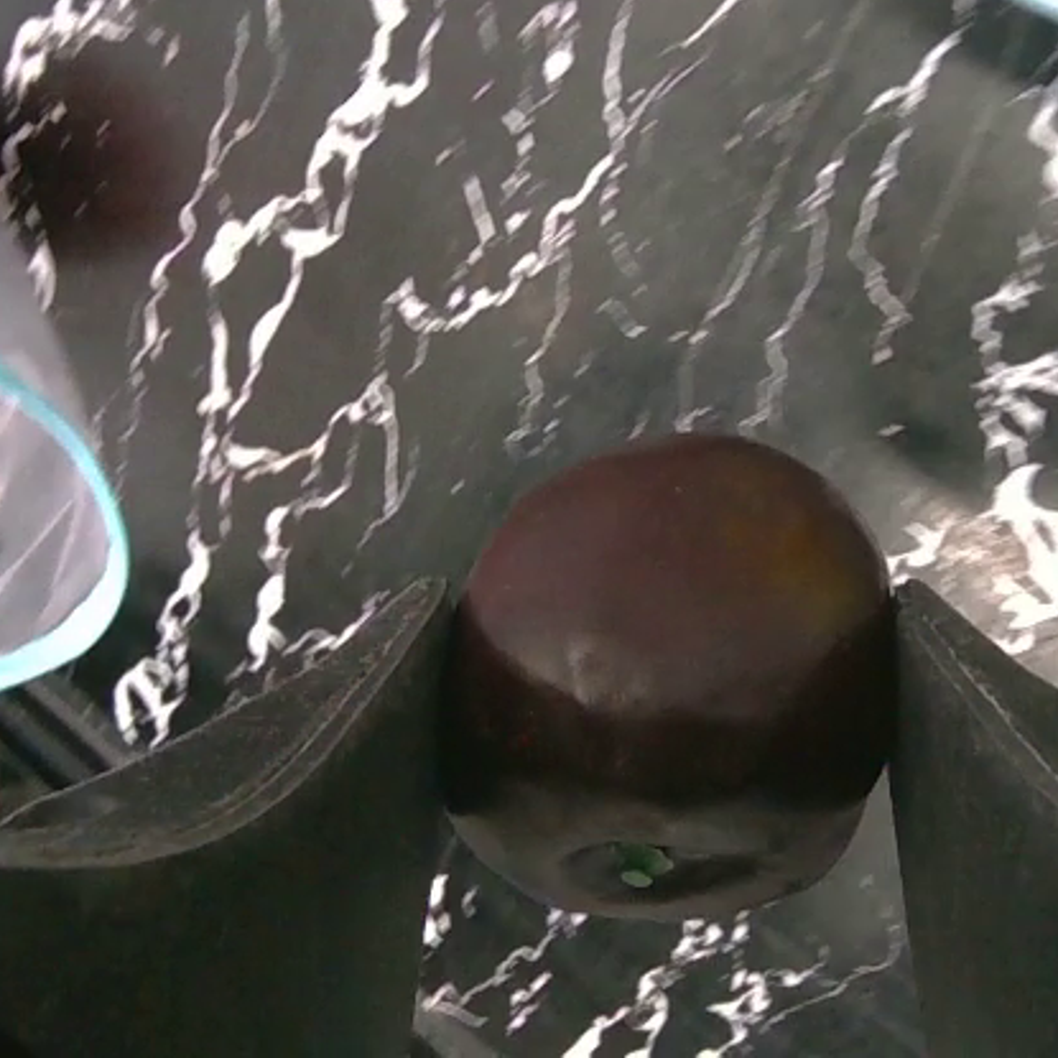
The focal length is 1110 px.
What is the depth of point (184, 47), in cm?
33.7
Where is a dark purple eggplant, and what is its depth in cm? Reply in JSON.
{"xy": [669, 574], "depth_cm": 12.7}
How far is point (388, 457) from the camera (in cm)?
33.0
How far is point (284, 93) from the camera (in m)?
0.32
